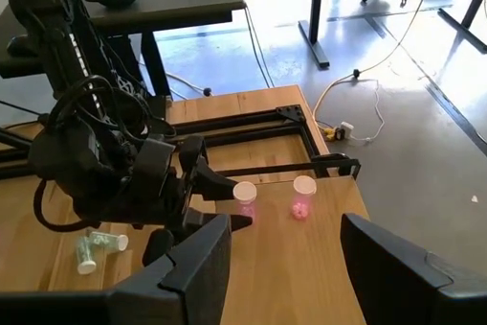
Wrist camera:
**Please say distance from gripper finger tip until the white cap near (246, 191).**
That's about 25.6 centimetres.

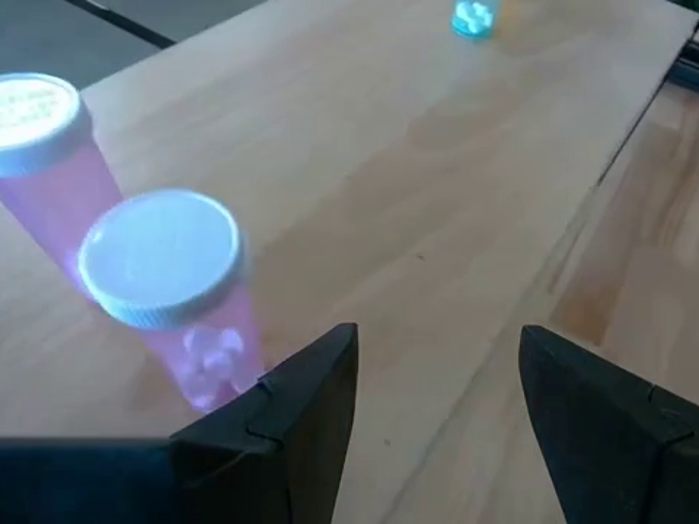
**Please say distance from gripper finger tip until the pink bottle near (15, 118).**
That's about 10.3 centimetres.

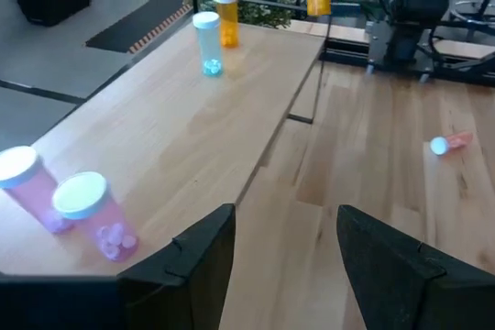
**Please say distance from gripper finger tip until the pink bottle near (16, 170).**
That's about 15.8 centimetres.

